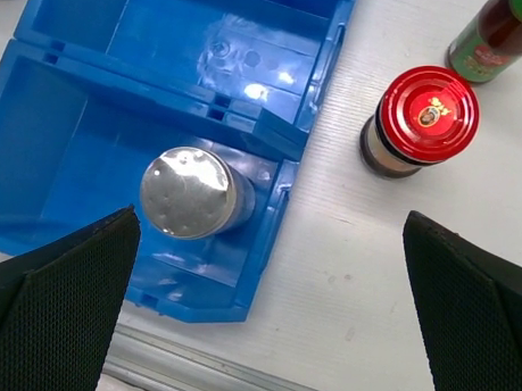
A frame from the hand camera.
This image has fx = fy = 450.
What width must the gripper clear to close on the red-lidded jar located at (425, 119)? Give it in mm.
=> ~62mm
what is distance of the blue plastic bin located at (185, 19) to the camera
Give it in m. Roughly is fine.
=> ~0.45m
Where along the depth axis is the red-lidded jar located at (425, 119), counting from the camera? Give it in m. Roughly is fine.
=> ~0.30m
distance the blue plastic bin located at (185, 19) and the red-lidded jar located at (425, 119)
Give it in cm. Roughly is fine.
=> ~27cm
